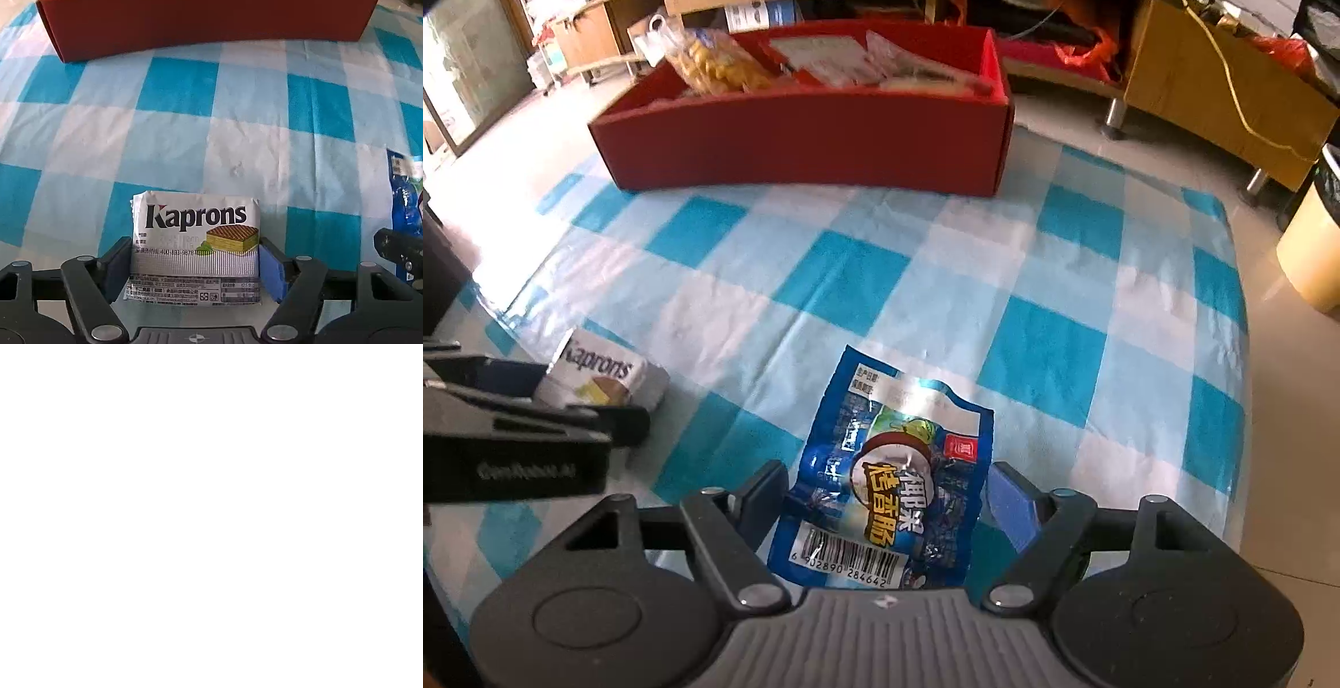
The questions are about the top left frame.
1. How far away does the red box seen at [208, 6] sit from the point where this was shot?
[A] 8 inches [B] 5 inches
A
2. Compute the depth difference, the blue checked cloth seen at [236, 98] minus point [146, 289].
[A] 3 inches [B] 6 inches
A
3. Estimate the distance from the camera to point [96, 37].
[A] 8 inches [B] 16 inches
A
4. Which is closer to where the photo was taken from, point [115, 174] or point [84, 274]?
[A] point [84, 274] [B] point [115, 174]
A
5. What is the depth value of point [400, 201]?
[A] 6 inches [B] 12 inches [C] 24 inches
A
6. Checking: how far is the blue checked cloth seen at [236, 98] from the red box seen at [208, 6]?
[A] 3 inches [B] 5 inches
A
